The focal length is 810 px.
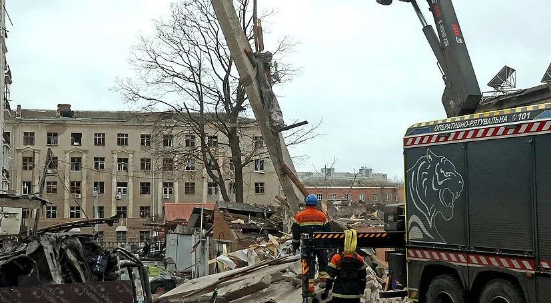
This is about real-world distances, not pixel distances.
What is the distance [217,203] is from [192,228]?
213cm

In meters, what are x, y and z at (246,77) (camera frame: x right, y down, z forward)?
(-0.77, -1.94, 21.16)

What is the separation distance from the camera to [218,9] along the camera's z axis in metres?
21.7

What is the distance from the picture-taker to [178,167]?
38897 millimetres

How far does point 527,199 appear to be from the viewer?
952 cm

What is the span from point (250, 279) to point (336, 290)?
268 cm

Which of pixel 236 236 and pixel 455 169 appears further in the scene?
pixel 236 236

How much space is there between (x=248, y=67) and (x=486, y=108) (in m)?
13.7

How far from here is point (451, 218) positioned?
1082cm

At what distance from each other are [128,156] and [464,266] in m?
66.5

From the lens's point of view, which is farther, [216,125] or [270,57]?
[216,125]

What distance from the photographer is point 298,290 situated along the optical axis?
43.6 feet

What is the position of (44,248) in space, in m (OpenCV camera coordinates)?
(-2.96, 1.24, 10.42)

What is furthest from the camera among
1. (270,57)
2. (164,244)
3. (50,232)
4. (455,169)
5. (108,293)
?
(164,244)

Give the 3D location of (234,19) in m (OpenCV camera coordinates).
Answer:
(-1.10, -3.52, 21.46)

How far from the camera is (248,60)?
21258 millimetres

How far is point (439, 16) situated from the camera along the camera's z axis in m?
15.9

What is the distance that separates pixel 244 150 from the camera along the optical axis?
57156 mm

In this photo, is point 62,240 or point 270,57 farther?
point 270,57

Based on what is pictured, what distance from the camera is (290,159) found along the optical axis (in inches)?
896

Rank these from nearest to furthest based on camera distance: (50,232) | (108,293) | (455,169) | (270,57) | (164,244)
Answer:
(108,293) → (455,169) → (50,232) → (270,57) → (164,244)

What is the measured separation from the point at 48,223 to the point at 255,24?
53.1 meters

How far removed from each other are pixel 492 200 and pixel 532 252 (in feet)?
3.15
